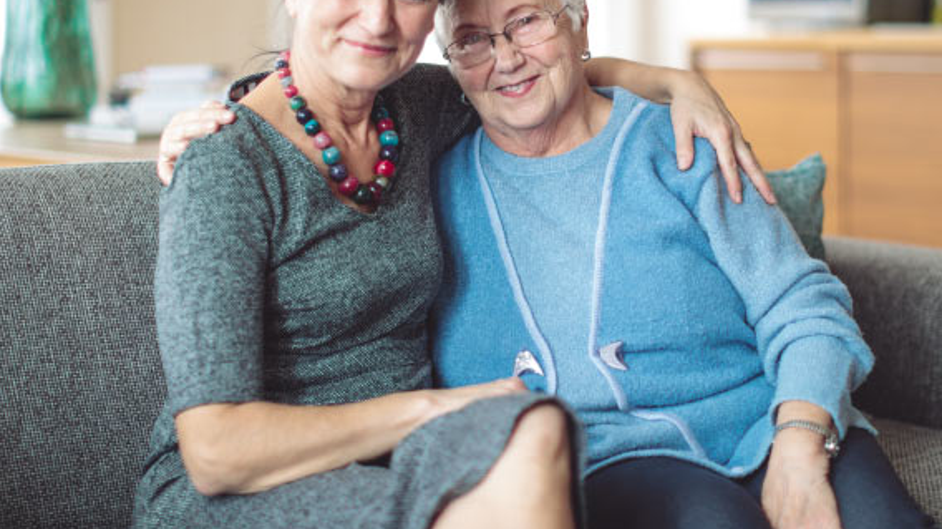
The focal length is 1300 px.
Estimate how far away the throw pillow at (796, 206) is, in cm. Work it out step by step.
Edge pixels: (788, 167), (825, 258)
Physical span ≈ 15.0 cm
Apparent span = √((825 − 788)² + (258 − 167)²) = 98 px
Distance from the camera = focal length × physical span ÷ apparent span = 1300 × 15.0 ÷ 98 = 199.0 cm
